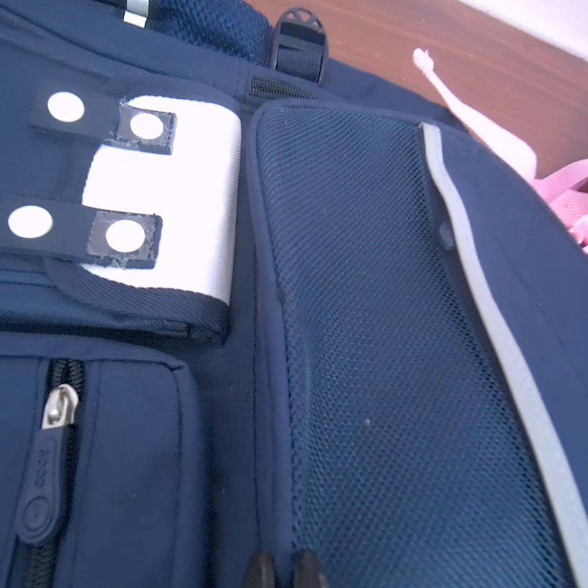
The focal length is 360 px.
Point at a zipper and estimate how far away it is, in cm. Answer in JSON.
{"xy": [46, 491], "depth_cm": 11.1}
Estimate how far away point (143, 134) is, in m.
0.171
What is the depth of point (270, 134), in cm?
14.3
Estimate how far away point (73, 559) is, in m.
0.108
